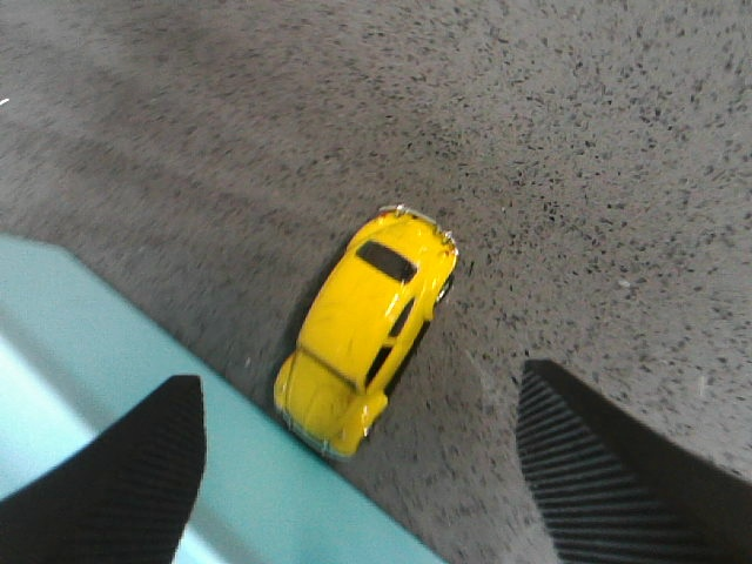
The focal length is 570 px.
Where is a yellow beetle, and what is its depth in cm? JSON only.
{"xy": [371, 308], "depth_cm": 22.9}
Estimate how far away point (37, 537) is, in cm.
6.3
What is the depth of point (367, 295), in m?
0.231
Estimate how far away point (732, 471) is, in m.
0.212
